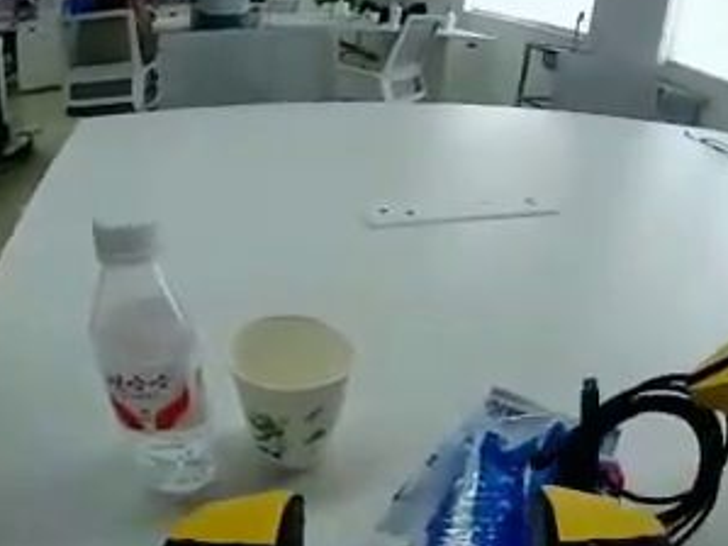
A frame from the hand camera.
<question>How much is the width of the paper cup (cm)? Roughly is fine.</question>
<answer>6</answer>
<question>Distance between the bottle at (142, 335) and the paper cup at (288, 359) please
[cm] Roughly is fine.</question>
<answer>11</answer>
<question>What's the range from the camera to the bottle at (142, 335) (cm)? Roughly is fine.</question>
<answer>21</answer>
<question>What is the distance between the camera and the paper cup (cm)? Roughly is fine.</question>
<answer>30</answer>
